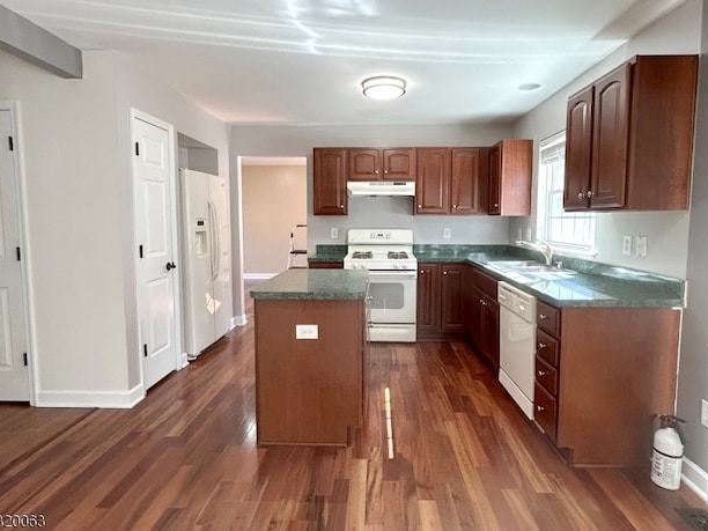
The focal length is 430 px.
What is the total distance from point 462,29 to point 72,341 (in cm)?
333

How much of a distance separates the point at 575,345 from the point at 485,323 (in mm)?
1646

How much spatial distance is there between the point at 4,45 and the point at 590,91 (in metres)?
3.36

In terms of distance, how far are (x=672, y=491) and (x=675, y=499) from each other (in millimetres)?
68

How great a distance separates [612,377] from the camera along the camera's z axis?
2.29 metres

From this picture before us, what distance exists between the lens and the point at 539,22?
246 centimetres

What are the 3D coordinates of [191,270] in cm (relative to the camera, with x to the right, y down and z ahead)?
(-156, 4, 408)

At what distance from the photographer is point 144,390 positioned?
3251 mm

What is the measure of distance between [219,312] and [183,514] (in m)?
2.96

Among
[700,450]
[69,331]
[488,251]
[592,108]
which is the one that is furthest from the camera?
[488,251]

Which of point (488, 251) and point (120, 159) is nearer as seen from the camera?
point (120, 159)

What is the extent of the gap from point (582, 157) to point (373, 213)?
2.87 metres

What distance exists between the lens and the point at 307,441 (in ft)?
8.36

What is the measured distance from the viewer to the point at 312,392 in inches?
99.4

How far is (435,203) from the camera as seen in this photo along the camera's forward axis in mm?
4905

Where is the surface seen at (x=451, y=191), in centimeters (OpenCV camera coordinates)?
(112, -85, 490)

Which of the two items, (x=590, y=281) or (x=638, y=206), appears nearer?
(x=638, y=206)

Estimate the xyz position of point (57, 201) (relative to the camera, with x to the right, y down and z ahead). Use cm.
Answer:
(-206, -44, 295)

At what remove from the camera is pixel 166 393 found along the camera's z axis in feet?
10.9

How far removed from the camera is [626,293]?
240 cm

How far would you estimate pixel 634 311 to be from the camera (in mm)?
2264

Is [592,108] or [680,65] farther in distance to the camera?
[592,108]

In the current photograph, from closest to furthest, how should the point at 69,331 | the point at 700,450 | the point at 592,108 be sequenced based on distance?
the point at 700,450 → the point at 592,108 → the point at 69,331
